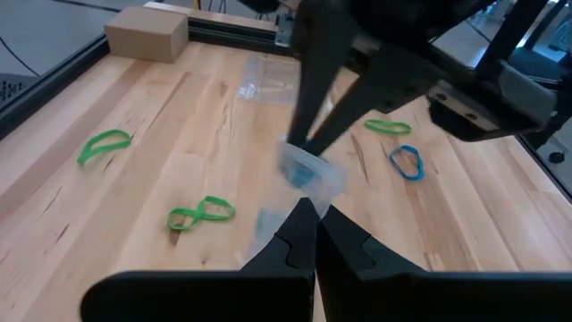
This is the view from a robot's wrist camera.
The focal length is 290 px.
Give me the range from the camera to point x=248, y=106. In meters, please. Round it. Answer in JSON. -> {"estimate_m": 0.44}
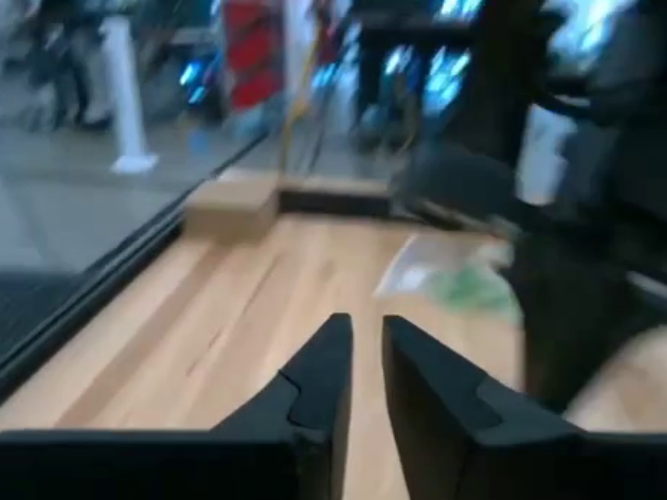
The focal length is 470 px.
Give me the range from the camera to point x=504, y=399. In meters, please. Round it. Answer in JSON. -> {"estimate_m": 0.07}
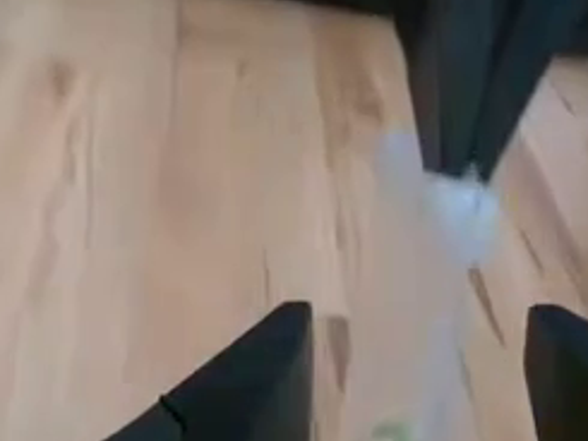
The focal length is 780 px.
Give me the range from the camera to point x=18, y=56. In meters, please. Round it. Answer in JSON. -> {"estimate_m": 0.45}
